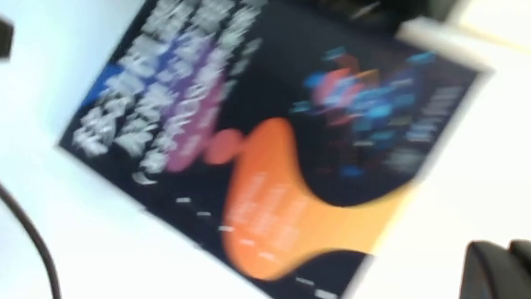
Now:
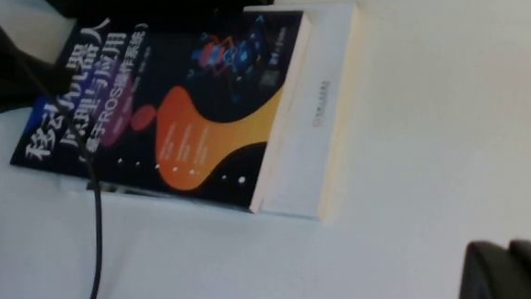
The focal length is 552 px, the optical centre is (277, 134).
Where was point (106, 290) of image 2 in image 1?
out of view
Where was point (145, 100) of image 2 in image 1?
[232, 121]
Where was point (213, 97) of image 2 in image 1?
[321, 157]
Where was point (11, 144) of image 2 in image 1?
[60, 105]
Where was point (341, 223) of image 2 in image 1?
out of view
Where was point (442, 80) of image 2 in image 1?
out of view
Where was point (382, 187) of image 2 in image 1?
out of view
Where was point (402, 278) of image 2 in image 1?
out of view
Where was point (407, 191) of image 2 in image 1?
out of view
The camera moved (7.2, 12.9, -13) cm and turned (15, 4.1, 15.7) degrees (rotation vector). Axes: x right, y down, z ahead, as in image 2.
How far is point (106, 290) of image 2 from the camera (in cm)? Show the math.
Same point in image 1: out of view, so can't triangulate
Depth by eye ≈ 43.2 cm
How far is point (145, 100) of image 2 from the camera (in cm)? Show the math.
Same point in image 1: (232, 121)
Lens distortion: small
Corrected for the turn = (232, 121) rotated by (-15, -4.1, -15.7) degrees = (209, 286)
Disparity in y = 286 - 100 = 186 px
Pixels from centre = 286 - 134 = 152 px
Depth = (focal length * move down - pixels from centre * move ahead) / disparity = (552 * 12.9 - 152 * (-13)) / 186 = (7120.8 - (-1976)) / 186 = 9096.8 / 186 = 48.9 cm
